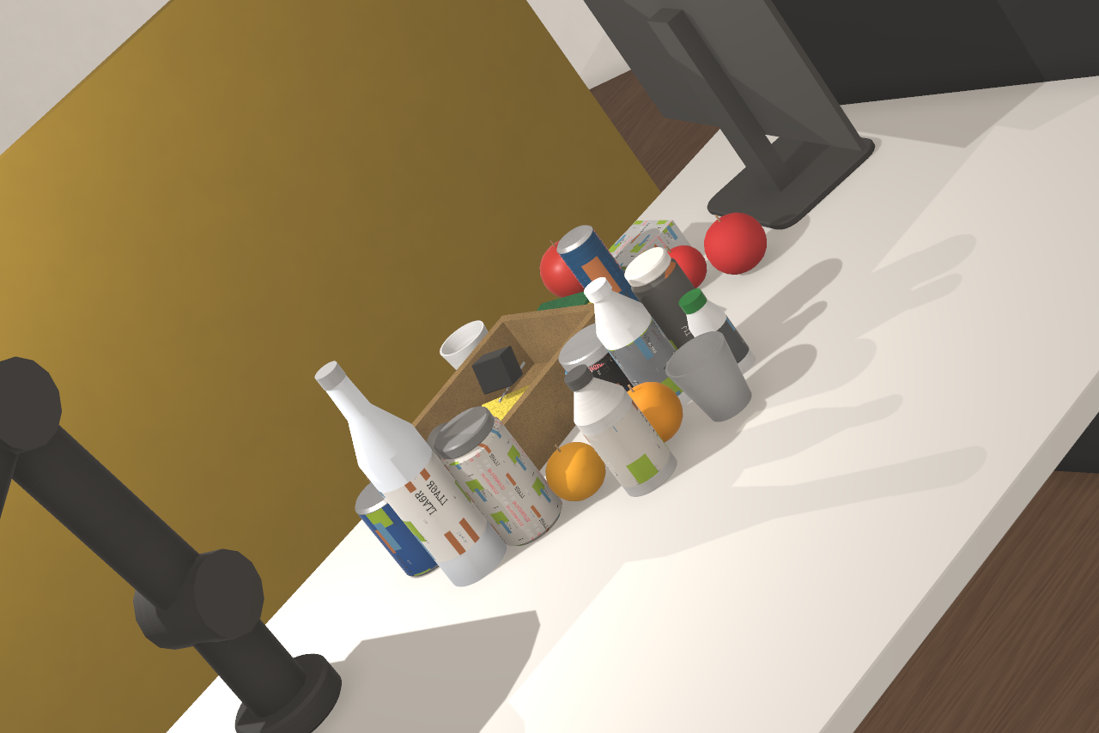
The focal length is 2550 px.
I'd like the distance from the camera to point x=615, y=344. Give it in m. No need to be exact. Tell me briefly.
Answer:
Estimated at 2.9 m.
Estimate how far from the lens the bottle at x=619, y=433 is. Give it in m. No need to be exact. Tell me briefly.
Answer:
The depth is 2.8 m.
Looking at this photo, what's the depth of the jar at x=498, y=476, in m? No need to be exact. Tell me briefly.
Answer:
Close to 2.8 m.
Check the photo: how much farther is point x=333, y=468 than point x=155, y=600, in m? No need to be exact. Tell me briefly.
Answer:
Close to 0.8 m.
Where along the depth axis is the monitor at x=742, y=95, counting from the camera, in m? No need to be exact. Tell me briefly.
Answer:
That's 3.2 m.
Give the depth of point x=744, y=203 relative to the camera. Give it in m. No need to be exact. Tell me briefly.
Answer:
Maybe 3.3 m.
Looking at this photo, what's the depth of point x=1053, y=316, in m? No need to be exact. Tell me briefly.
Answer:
Estimated at 2.6 m.
